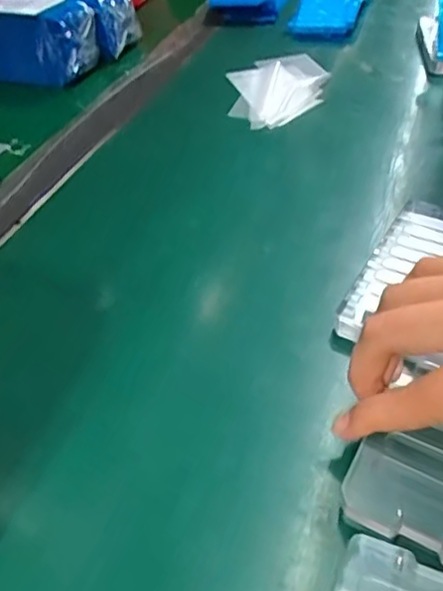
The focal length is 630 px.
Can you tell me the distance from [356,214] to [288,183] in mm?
55

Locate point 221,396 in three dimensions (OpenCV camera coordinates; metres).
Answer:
(0.000, 0.051, 0.321)

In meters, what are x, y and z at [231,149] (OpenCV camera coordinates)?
(0.008, -0.112, 0.484)

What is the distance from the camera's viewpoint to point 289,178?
44.2cm

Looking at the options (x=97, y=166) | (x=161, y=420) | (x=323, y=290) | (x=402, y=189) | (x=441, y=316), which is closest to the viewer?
(x=441, y=316)

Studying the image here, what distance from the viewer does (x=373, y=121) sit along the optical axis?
0.49 meters

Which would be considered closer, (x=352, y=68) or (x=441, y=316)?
(x=441, y=316)

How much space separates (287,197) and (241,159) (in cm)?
6.2

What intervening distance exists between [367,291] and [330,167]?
0.15 m

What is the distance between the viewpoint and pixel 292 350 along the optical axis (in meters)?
0.33

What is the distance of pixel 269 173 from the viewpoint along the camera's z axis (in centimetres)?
45.3

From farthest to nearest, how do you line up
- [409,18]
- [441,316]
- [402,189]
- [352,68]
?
[409,18]
[352,68]
[402,189]
[441,316]

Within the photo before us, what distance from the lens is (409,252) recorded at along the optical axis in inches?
14.01

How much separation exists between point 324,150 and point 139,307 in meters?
0.20

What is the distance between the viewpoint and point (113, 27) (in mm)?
607

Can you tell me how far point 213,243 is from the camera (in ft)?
1.31

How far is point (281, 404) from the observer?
31.3 cm

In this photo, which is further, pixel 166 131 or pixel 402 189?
pixel 166 131

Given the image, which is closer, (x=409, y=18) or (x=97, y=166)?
(x=97, y=166)

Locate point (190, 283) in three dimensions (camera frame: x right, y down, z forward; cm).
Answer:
(-1.8, -0.7, 37.3)

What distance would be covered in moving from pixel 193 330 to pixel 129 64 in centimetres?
40.0

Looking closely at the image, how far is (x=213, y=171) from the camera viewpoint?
463 mm

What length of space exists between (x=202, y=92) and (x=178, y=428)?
13.56 inches
